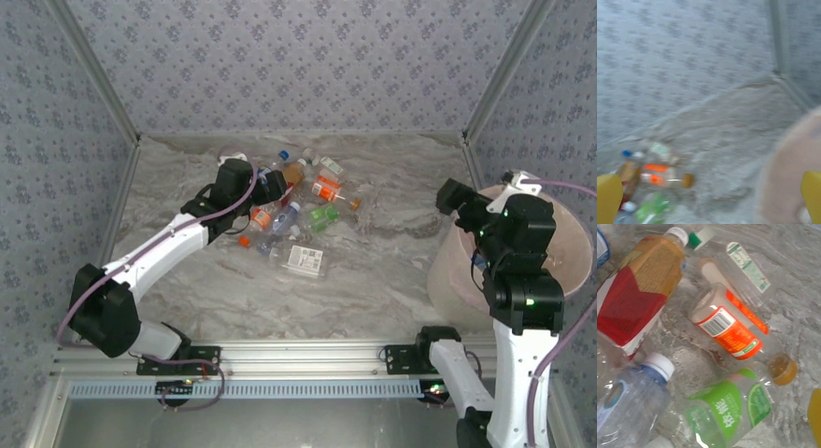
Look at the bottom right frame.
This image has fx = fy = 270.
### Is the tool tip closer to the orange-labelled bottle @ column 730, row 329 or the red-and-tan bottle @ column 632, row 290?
Weighing the orange-labelled bottle @ column 730, row 329 against the red-and-tan bottle @ column 632, row 290, the one closer to the hand is the red-and-tan bottle.

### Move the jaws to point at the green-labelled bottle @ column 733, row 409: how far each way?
Centering the claw on the green-labelled bottle @ column 733, row 409 means moving it 60 mm to the right and 142 mm down.

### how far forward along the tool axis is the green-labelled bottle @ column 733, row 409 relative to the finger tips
Measured along the approach axis, the fingertips are short of the green-labelled bottle @ column 733, row 409 by 130 mm.

